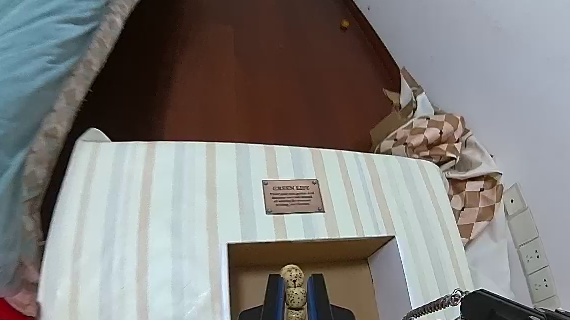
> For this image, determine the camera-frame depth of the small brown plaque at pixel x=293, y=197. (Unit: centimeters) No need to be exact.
39 cm
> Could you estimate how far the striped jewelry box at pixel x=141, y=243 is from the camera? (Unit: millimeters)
317 mm
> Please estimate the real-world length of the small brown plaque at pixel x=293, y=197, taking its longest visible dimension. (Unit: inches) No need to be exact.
3 in
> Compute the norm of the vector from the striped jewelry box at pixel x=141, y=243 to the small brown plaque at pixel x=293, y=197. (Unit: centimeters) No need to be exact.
20 cm
